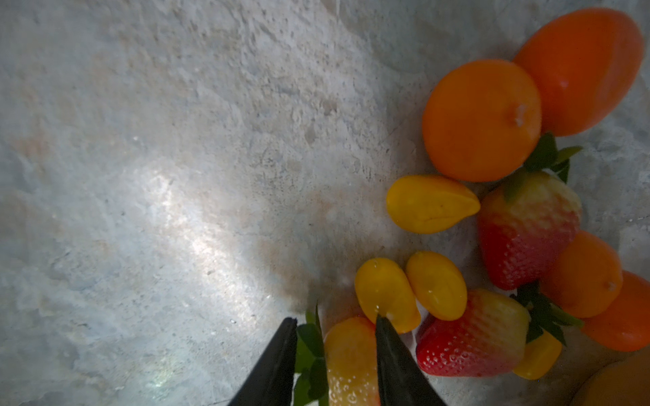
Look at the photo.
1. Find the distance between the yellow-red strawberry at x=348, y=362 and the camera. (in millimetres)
About 99 millimetres from the camera.
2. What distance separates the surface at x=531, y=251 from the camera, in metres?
Roughly 0.102 metres.
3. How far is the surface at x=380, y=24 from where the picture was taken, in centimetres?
Somewhere near 9.0 centimetres.
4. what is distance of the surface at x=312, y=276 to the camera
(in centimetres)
Close to 11.1 centimetres.
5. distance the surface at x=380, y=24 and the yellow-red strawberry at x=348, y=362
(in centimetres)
My estimate is 13.1 centimetres.
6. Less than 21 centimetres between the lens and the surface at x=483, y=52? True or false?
true
